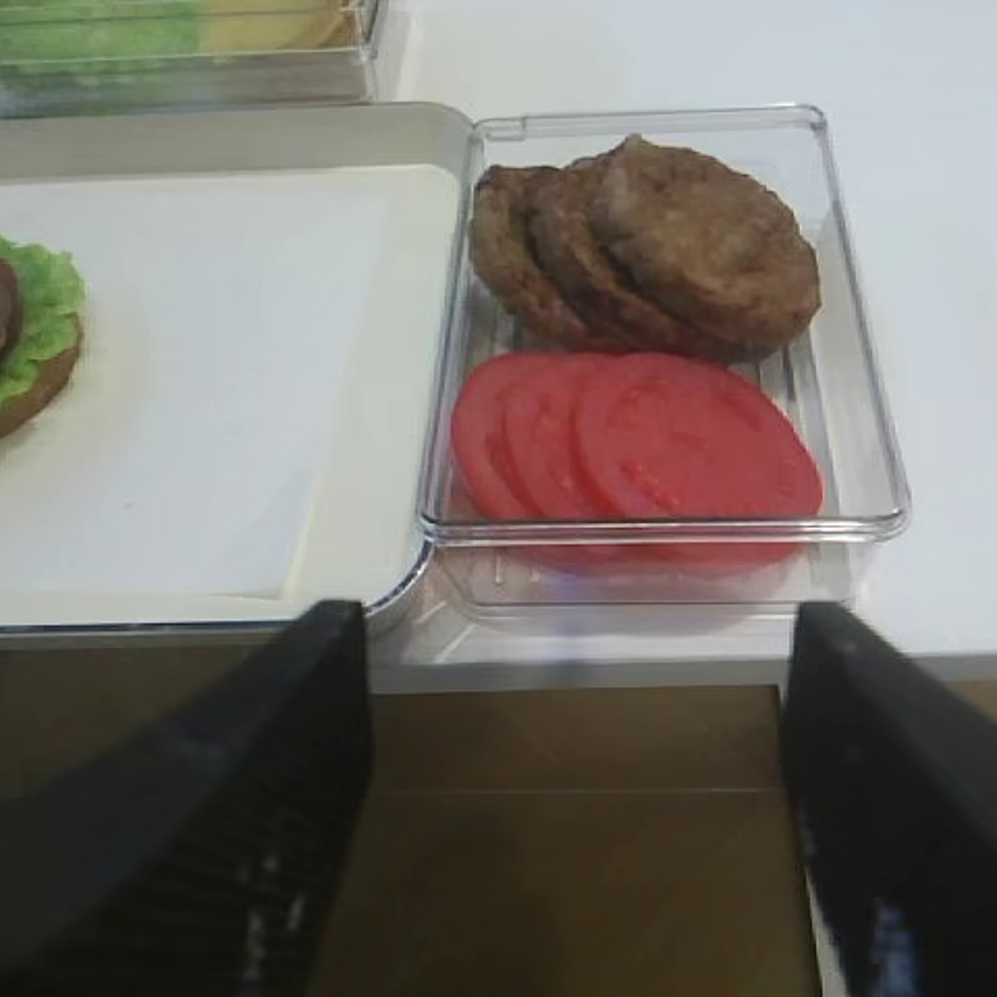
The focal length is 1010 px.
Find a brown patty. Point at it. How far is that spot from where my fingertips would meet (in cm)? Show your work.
Where the fingertips would meet: at (577, 675), depth: about 12.2 cm
Brown patty: at (707, 239), depth: about 34.5 cm
Forward = object depth - fingertip depth = 34.5 - 12.2 = 22.3 cm
Right of the fingertips: about 4.3 cm
Down from the fingertips: about -10.3 cm
Total distance = sqrt(forward^2 + right^2 + down^2) = sqrt(22.3^2 + 4.3^2 + (-10.3)^2) = 24.9 cm
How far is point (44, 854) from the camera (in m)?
0.06
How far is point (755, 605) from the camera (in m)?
0.31
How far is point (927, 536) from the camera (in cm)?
32.3
